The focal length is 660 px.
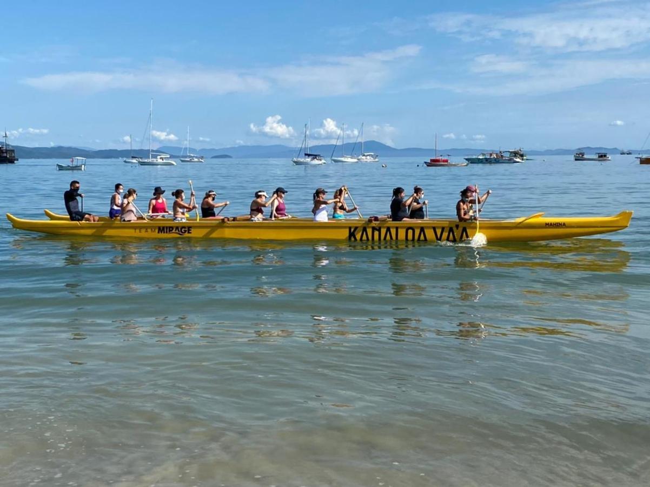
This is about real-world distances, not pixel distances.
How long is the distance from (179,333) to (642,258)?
11.1m

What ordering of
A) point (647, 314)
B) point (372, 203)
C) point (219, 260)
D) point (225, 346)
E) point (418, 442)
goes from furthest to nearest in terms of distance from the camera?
point (372, 203)
point (219, 260)
point (647, 314)
point (225, 346)
point (418, 442)

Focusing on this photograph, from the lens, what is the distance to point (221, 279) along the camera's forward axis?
12625 mm

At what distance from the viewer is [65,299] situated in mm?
10719

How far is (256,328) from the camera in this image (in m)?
8.62

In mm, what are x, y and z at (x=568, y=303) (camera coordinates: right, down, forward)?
(3736, 925, 10062)

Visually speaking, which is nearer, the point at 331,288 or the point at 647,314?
the point at 647,314

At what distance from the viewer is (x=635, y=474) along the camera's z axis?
15.1 ft

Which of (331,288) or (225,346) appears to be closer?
(225,346)

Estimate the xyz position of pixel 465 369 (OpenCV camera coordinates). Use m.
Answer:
(1.46, 1.30, 6.80)

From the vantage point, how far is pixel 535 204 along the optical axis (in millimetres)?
32781

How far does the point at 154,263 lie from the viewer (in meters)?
14.5

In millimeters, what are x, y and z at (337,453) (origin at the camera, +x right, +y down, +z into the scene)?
(96, 1576, 4934)

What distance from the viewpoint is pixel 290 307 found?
32.8ft

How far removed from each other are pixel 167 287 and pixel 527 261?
7725 mm

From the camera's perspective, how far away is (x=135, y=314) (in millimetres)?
9586

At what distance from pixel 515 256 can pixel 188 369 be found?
10.1m

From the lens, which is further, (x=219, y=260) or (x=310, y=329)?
(x=219, y=260)

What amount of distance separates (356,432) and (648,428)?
2365 mm

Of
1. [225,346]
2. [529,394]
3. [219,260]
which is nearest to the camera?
[529,394]

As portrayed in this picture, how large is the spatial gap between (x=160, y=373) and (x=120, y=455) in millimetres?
1863

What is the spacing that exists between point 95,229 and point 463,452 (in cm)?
1524

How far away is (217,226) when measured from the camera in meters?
17.3
